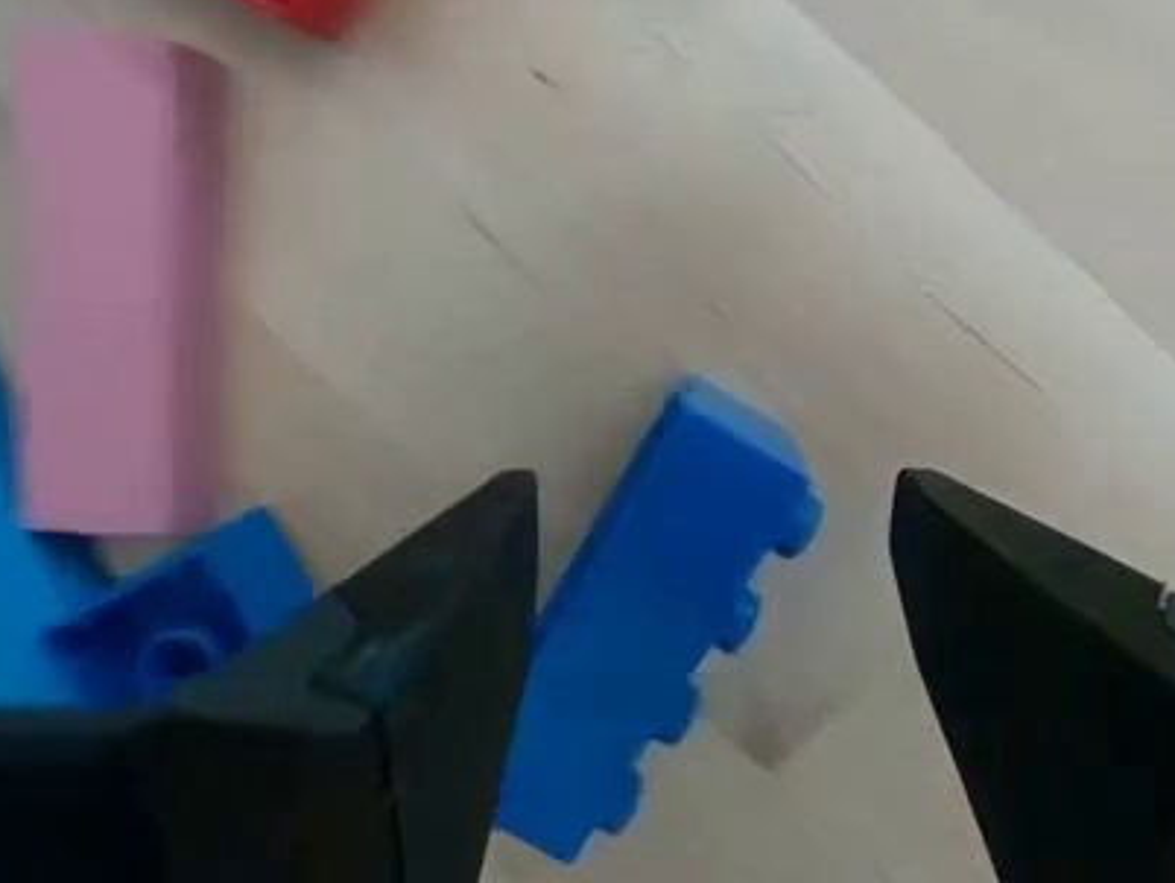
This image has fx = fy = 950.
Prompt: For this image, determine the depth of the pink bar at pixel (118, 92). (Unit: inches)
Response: Approximately 5.4 in

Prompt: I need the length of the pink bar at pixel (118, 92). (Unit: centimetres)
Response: Approximately 7.5 cm

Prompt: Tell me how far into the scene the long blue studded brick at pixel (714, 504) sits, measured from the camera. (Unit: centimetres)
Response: Approximately 13.1 cm

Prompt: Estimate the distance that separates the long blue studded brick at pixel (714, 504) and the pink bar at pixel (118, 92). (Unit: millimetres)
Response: Approximately 105 mm

